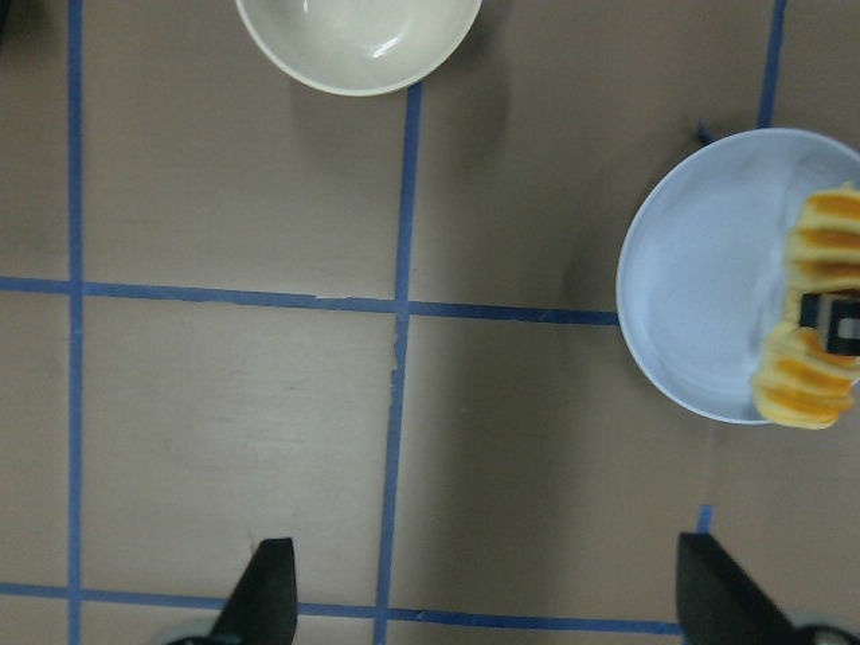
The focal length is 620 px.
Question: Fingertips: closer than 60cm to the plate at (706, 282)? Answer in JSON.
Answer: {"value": true}

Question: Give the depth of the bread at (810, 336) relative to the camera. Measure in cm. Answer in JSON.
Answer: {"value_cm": 40.1}

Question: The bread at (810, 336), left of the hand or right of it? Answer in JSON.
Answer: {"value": "right"}

